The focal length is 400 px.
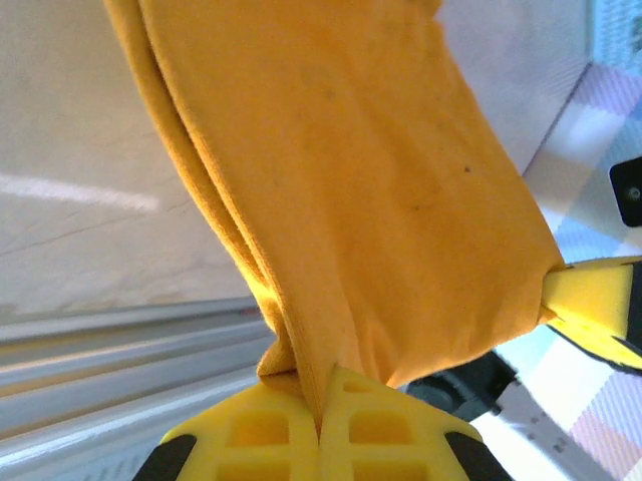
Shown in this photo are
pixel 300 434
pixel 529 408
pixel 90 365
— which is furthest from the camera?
pixel 529 408

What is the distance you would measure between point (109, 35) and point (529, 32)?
403 millimetres

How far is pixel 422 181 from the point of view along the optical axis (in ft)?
0.630

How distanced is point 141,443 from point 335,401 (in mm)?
270

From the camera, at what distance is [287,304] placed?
81 mm

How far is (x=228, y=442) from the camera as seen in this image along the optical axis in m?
0.062

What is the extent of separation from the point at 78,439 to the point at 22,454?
1.12 inches

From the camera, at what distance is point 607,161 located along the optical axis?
625 millimetres

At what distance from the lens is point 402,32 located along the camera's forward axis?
0.225m

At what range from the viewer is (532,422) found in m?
0.387

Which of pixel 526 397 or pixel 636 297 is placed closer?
pixel 636 297

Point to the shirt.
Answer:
(331, 190)

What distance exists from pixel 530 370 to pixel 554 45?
19.95 inches

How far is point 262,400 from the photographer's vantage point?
7.2 centimetres

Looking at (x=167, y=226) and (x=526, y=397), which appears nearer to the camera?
(x=167, y=226)

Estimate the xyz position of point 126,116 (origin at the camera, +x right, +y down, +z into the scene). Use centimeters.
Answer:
(-7.8, -5.2, 16.3)

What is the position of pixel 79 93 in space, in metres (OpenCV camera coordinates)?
(-0.089, -0.056, 0.147)

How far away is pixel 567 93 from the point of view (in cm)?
57.9
